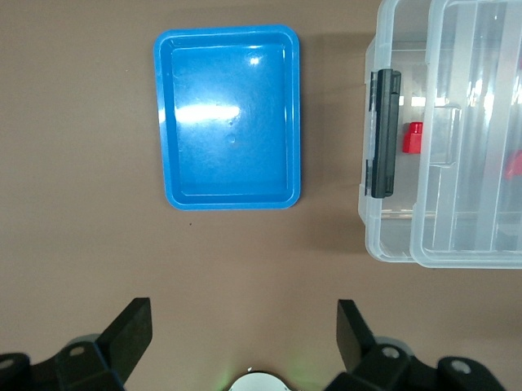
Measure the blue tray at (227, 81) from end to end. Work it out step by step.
True size ≈ 32.9 cm
Edge pixels: (226, 28), (230, 209)
Apparent size = √((230 - 226)² + (209 - 28)²) = 181 px
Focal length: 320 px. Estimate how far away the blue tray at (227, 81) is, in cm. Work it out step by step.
Distance = focal length × true size / apparent size = 320 × 32.9 / 181 = 58.2 cm
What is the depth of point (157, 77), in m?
0.58
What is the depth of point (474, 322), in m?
0.68
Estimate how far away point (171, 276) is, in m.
0.69
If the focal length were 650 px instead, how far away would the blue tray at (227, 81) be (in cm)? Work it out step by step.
Distance = focal length × true size / apparent size = 650 × 32.9 / 181 = 118.1 cm
